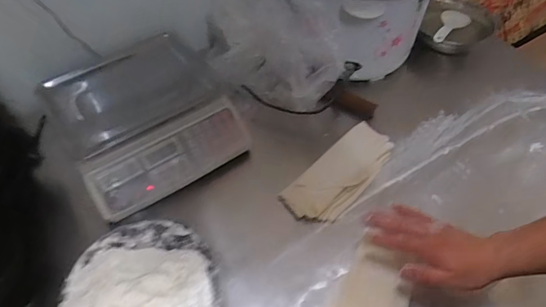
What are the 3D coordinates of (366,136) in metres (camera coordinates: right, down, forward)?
(0.170, -0.032, 0.738)

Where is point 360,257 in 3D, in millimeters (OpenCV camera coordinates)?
(129, 153, 595)

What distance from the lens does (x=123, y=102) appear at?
2.378 feet

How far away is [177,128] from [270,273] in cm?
27.5

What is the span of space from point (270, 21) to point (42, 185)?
50.4 centimetres

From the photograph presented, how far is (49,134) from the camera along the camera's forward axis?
70.5 cm

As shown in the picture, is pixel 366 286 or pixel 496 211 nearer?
pixel 366 286

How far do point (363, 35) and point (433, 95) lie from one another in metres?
0.322

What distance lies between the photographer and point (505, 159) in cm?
74.6

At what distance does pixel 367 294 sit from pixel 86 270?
1.249ft

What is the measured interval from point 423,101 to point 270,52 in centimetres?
40.1

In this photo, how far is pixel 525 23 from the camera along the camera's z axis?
113.6 centimetres

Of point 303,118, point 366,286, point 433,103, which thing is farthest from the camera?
point 433,103

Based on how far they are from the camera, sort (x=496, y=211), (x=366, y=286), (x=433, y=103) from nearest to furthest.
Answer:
(x=366, y=286) → (x=496, y=211) → (x=433, y=103)

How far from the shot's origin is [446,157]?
0.747 metres

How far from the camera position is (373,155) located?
0.720 metres

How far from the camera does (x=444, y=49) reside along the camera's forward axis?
35.12 inches

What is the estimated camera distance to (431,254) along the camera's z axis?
0.510m

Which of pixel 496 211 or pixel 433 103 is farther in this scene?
pixel 433 103

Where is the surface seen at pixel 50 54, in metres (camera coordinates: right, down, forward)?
(-0.391, -0.174, 0.699)

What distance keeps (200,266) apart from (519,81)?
1.110m

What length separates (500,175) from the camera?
0.724 meters
